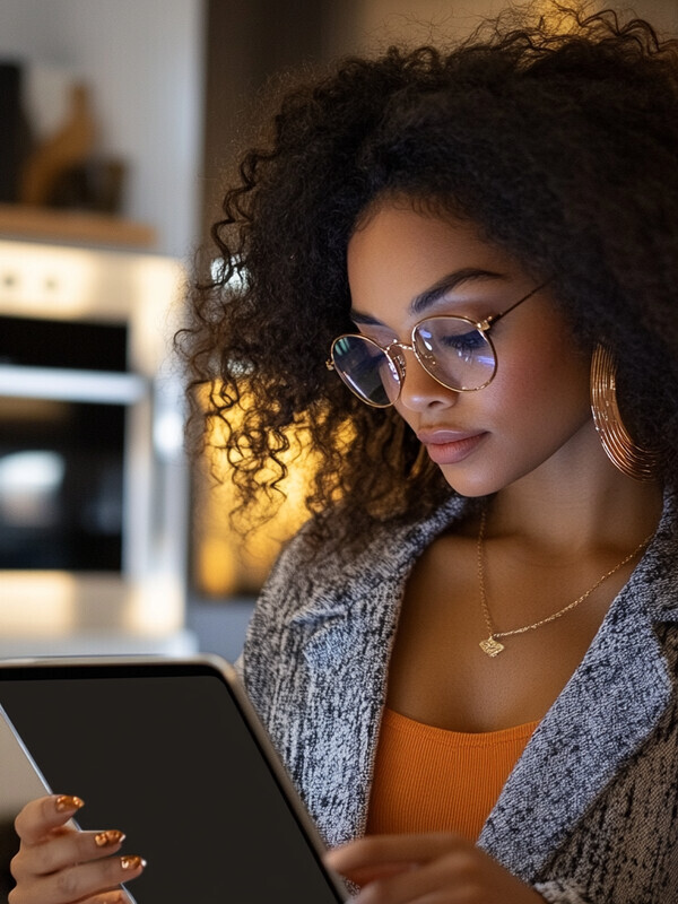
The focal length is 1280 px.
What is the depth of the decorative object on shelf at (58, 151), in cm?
293.6
